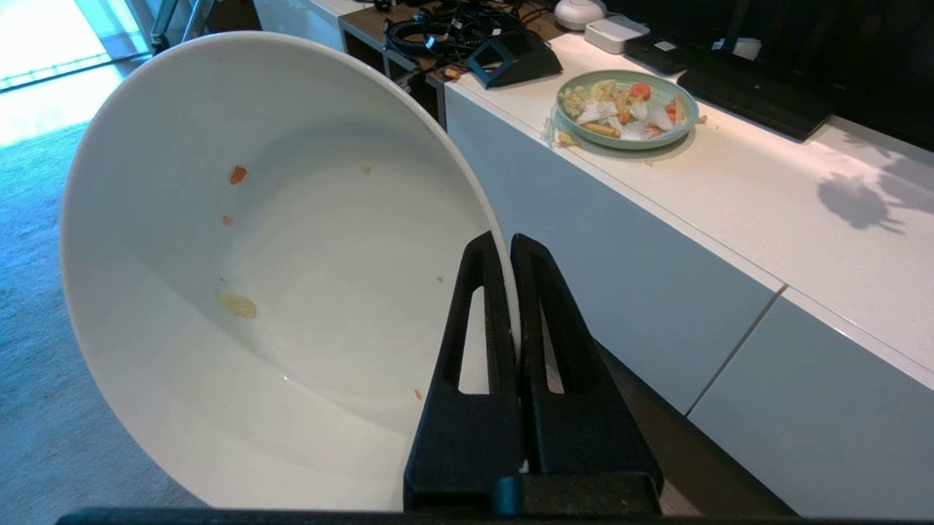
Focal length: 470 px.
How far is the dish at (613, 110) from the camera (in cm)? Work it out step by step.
True size ≈ 19.4 cm
Opposite edges: (557, 110), (697, 110)
Size in the image = 697 − 557 = 140 px
Distance from the camera = focal length × true size / size in the image = 470 × 19.4 / 140 = 65.1 cm
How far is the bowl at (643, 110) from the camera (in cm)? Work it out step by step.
True size ≈ 19.3 cm
Opposite edges: (557, 105), (698, 114)
Size in the image = √((698 − 557)² + (114 − 105)²) = 141 px
Distance from the camera = focal length × true size / size in the image = 470 × 19.3 / 141 = 64.3 cm
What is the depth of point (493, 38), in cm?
77.7
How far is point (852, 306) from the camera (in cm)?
45.5
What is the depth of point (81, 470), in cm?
76.4
